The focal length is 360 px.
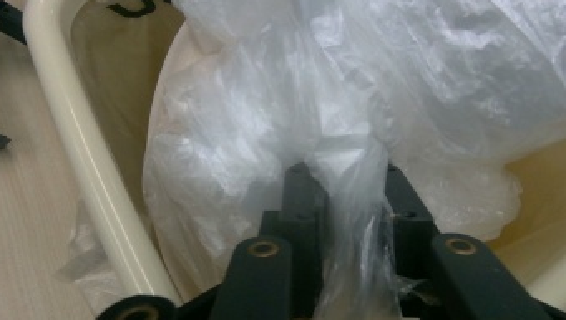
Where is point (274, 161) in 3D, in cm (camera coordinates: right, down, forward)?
(-0.2, 0.1, 10.9)

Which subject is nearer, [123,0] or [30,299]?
[123,0]

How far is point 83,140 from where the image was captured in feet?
0.30

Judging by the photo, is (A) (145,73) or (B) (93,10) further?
(A) (145,73)

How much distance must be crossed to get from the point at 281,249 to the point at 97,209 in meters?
0.05

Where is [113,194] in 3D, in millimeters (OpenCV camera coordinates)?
(-39, 8, 86)

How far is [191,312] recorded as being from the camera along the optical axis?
2.41 inches

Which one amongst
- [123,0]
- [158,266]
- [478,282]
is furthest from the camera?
[123,0]

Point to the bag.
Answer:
(419, 72)

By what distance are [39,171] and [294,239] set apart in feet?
0.77

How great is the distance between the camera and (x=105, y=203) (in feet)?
0.28

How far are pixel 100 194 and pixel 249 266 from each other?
44 mm

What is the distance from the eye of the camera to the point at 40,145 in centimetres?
25.2

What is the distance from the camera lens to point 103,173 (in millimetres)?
88

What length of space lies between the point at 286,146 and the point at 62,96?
6.0cm

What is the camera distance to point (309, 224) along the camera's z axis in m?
0.07

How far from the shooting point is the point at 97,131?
94mm

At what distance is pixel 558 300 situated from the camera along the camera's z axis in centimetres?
7.8
